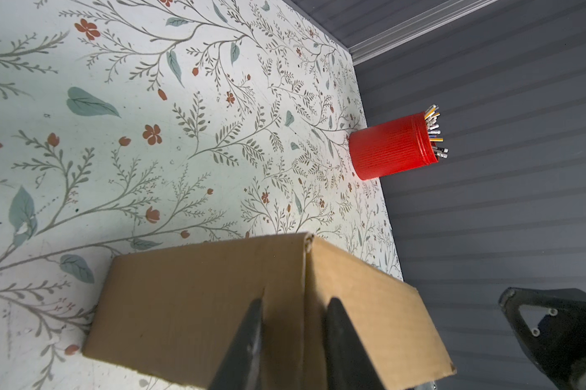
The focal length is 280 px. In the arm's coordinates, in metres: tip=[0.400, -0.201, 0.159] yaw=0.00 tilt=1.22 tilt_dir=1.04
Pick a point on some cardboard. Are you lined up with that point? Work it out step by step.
Cardboard: at (176, 296)
Where the gripper would land if lowered vertically: (284, 317)
Gap right in the image ~ -0.001 m
Gap up in the image ~ 0.008 m
Image right, in the arm's axes = (cos(yaw), sin(yaw)) = (cos(0.00), sin(0.00)) = (1.000, 0.000)
Image up, in the arm's axes = (-sin(yaw), cos(yaw)) = (0.000, 1.000)
Move = gap right * image right + gap up * image up = -0.001 * (1.000, 0.000) + 0.008 * (0.000, 1.000) = (-0.001, 0.008) m
Target = tip + move = (0.400, -0.201) + (-0.001, 0.008) = (0.399, -0.193) m
Distance to move = sqrt((-0.001)**2 + 0.008**2) = 0.008 m
Lined up (within 0.02 m)? 0.008 < 0.02, so yes
